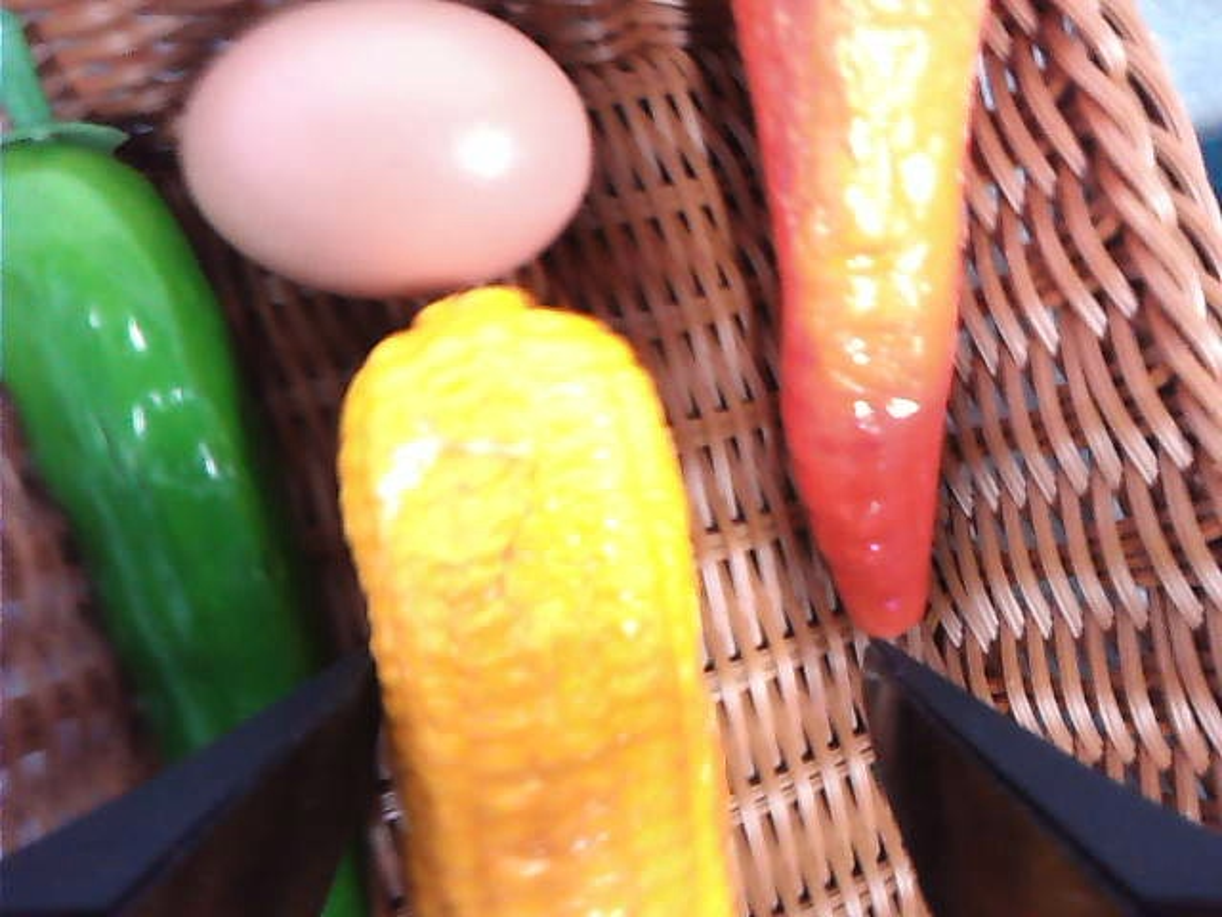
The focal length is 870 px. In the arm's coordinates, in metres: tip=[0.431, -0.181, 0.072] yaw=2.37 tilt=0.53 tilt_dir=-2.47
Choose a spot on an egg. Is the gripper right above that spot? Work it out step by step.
Egg: at (384, 144)
Where the gripper would land: (632, 668)
Gap right in the picture ≈ -0.035 m
Gap up in the picture ≈ 0.073 m
Picture right, in the arm's axes = (cos(yaw), sin(yaw)) = (cos(2.37), sin(2.37)) = (-0.717, 0.697)
Picture up, in the arm's axes = (-sin(yaw), cos(yaw)) = (-0.697, -0.717)
Move = gap right × picture right + gap up × picture up = -0.035 × (-0.717, 0.697) + 0.073 × (-0.697, -0.717) = (-0.026, -0.077) m
Goal = tip + move = (0.431, -0.181) + (-0.026, -0.077) = (0.405, -0.258) m
Length of the move = √((-0.026)² + (-0.077)²) = 0.081 m
Lined up (within 0.02 m)? 0.081 ≥ 0.02, so no
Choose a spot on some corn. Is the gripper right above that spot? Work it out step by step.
Corn: at (526, 633)
Where the gripper would land: (632, 668)
Gap right in the picture ≈ -0.015 m
Gap up in the picture ≈ 0.005 m
Picture right, in the arm's axes = (cos(yaw), sin(yaw)) = (cos(2.37), sin(2.37)) = (-0.717, 0.697)
Picture up, in the arm's axes = (-sin(yaw), cos(yaw)) = (-0.697, -0.717)
Move = gap right × picture right + gap up × picture up = -0.015 × (-0.717, 0.697) + 0.005 × (-0.697, -0.717) = (0.007, -0.014) m
Goal = tip + move = (0.431, -0.181) + (0.007, -0.014) = (0.438, -0.195) m
Length of the move = √(0.007² + (-0.014)²) = 0.016 m
Lined up (within 0.02 m)? 0.016 < 0.02, so yes
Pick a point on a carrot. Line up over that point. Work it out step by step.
Carrot: at (860, 287)
Where the gripper would land: (632, 668)
Gap right in the picture ≈ 0.034 m
Gap up in the picture ≈ 0.055 m
Picture right, in the arm's axes = (cos(yaw), sin(yaw)) = (cos(2.37), sin(2.37)) = (-0.717, 0.697)
Picture up, in the arm's axes = (-sin(yaw), cos(yaw)) = (-0.697, -0.717)
Move = gap right × picture right + gap up × picture up = 0.034 × (-0.717, 0.697) + 0.055 × (-0.697, -0.717) = (-0.063, -0.016) m
Goal = tip + move = (0.431, -0.181) + (-0.063, -0.016) = (0.368, -0.197) m
Length of the move = √((-0.063)² + (-0.016)²) = 0.065 m
Lined up to begin with (within 0.02 m)? 0.065 ≥ 0.02, so no
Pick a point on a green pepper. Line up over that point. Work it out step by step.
Green pepper: at (134, 423)
Where the gripper would land: (632, 668)
Gap right in the picture ≈ -0.070 m
Gap up in the picture ≈ 0.035 m
Picture right, in the arm's axes = (cos(yaw), sin(yaw)) = (cos(2.37), sin(2.37)) = (-0.717, 0.697)
Picture up, in the arm's axes = (-sin(yaw), cos(yaw)) = (-0.697, -0.717)
Move = gap right × picture right + gap up × picture up = -0.070 × (-0.717, 0.697) + 0.035 × (-0.697, -0.717) = (0.026, -0.074) m
Goal = tip + move = (0.431, -0.181) + (0.026, -0.074) = (0.457, -0.255) m
Length of the move = √(0.026² + (-0.074)²) = 0.078 m
Lined up to begin with (within 0.02 m)? 0.078 ≥ 0.02, so no
